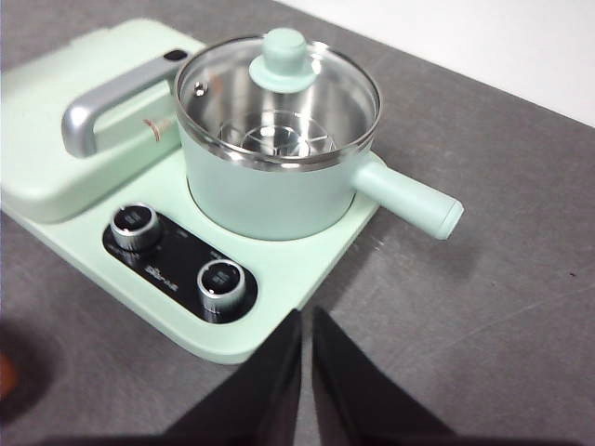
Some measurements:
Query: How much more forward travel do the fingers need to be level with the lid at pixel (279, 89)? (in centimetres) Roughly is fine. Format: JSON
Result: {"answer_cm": 21}
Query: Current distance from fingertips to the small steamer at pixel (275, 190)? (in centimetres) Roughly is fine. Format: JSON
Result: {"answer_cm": 18}
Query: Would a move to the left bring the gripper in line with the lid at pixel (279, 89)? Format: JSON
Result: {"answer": true}
